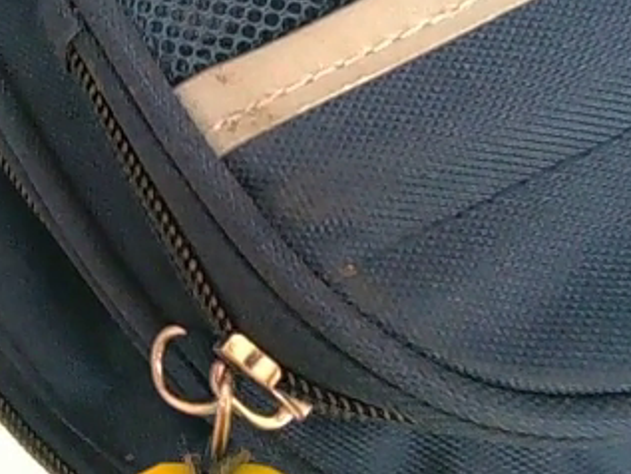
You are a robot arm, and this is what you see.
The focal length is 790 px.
Q: How far is the silver zip slider from me, looking through this camera?
A: 9.9 centimeters
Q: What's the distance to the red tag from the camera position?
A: No red tag in view
